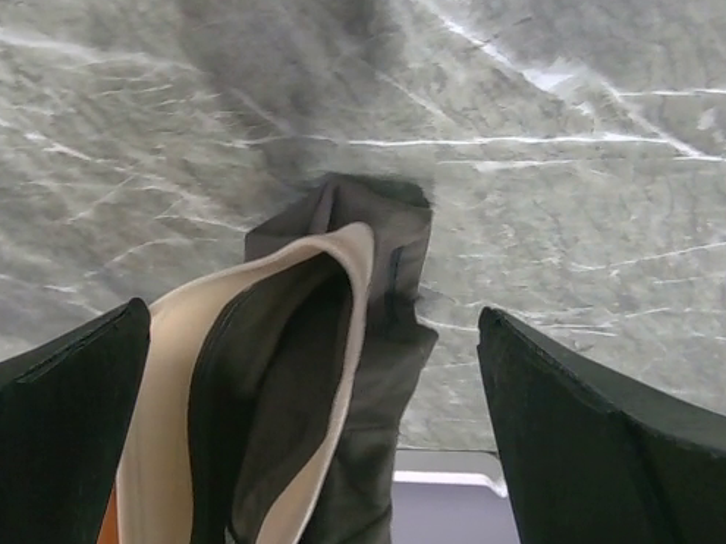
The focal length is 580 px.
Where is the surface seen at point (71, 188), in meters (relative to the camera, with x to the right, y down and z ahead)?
(-0.135, -0.039, 0.257)

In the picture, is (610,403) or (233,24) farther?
(233,24)

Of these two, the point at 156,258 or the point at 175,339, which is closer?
the point at 175,339

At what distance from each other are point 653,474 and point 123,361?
10.8 centimetres

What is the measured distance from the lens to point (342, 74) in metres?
0.192

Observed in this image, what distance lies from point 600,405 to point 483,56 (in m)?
0.130

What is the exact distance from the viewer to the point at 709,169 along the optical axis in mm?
212

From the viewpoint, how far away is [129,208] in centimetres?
26.5

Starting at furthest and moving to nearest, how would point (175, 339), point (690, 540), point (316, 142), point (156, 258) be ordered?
point (156, 258) → point (316, 142) → point (175, 339) → point (690, 540)

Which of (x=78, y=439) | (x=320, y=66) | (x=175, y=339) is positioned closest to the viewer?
(x=78, y=439)

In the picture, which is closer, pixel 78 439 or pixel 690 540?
pixel 690 540

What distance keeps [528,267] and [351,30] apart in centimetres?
14.6

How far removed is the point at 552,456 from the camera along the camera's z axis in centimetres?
10.2

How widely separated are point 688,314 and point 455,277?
0.119 m

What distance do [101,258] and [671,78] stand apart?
0.902 feet

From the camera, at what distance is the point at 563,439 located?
9.6cm

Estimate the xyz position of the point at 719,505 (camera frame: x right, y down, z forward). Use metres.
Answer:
(0.035, 0.023, 0.058)

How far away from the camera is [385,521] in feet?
0.827

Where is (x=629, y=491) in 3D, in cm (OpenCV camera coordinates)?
(3.4, 2.8, 7.6)

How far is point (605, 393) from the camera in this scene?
0.298 feet

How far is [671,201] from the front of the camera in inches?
9.00

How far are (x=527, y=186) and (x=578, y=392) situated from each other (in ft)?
0.492

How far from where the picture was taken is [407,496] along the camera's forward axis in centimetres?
54.0
